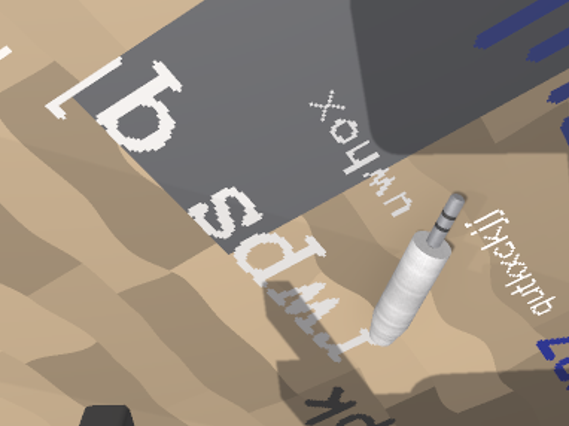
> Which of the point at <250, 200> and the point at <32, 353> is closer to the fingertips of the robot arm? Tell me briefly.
The point at <250, 200> is nearer.
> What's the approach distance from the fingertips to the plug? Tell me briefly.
About 59 millimeters along the axis.
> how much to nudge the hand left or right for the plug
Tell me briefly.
About 6 millimeters right, I think.
